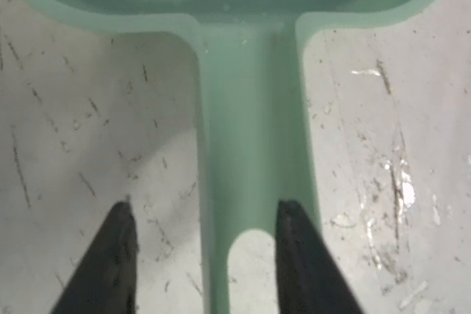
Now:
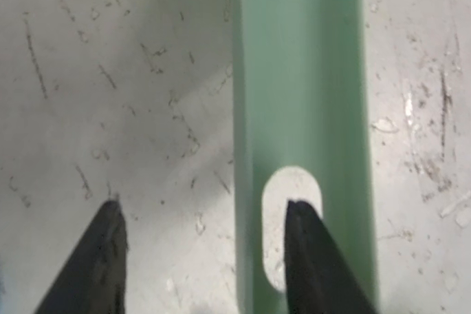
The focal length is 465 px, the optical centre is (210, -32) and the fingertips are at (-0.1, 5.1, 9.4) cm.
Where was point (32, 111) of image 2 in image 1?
[16, 220]
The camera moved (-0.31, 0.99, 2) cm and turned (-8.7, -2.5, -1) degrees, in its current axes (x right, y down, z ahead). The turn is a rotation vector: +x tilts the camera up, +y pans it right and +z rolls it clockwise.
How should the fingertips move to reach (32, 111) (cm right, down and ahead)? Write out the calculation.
In image 1: (16, 220)
Lens distortion: small, but non-square pixels can throw off triangulation
Estimated depth: about 12.3 cm
Right of the camera: about -4.7 cm
Down from the camera: about 3.5 cm
Offset = (right, down, depth) - fingertips = (-4.7, 3.5, 12.3) - (-0.1, 5.1, 9.4) = (-4.6, -1.6, 2.9) cm
Between the fingers? no
